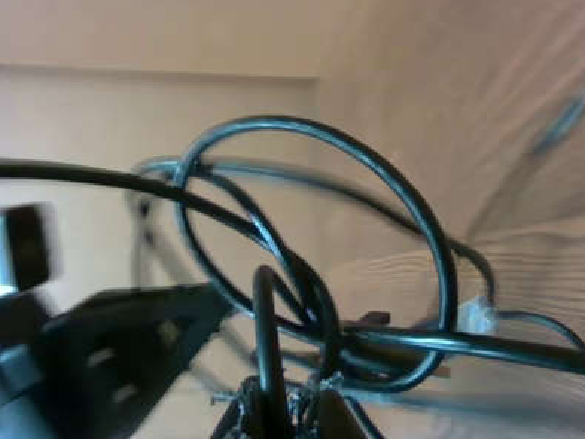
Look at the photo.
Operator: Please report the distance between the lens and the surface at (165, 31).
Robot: 0.783 metres
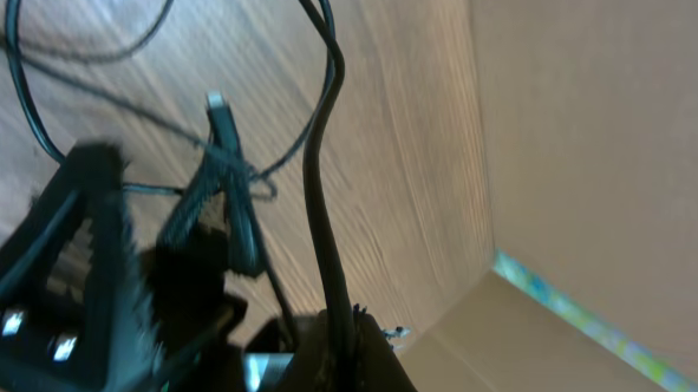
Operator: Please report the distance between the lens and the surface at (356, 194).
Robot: 0.537 metres
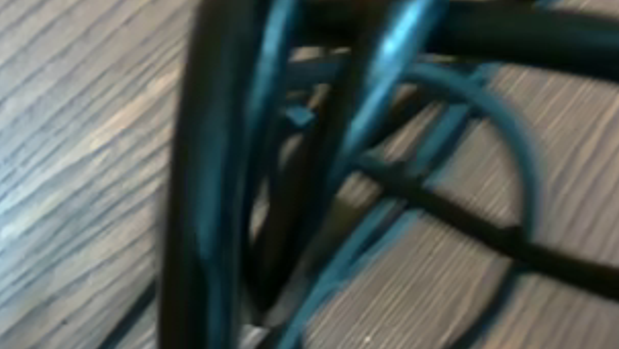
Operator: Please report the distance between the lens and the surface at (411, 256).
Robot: 0.307 metres
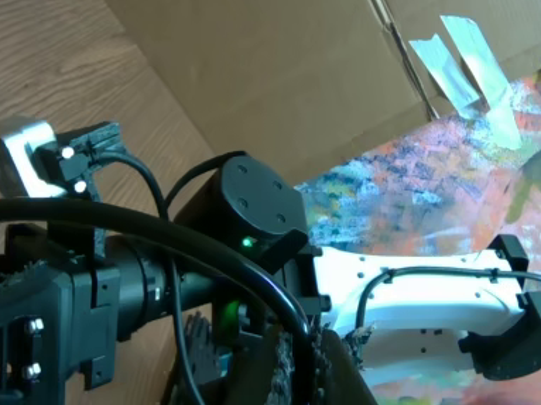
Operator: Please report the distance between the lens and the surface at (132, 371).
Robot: 0.550 metres
